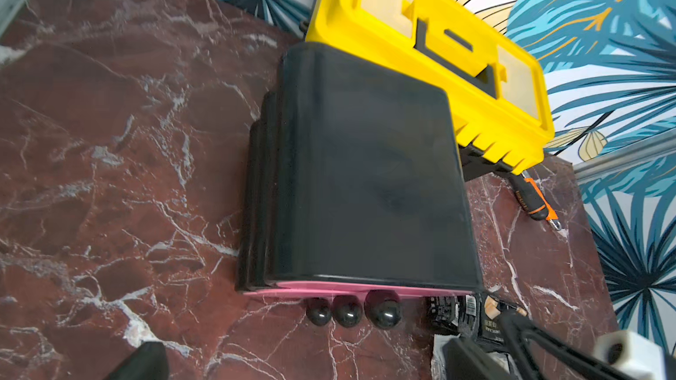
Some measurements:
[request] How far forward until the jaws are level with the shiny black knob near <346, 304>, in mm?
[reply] 142 millimeters
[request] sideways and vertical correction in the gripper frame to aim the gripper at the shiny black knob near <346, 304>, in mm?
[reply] right 39 millimeters, then down 135 millimeters
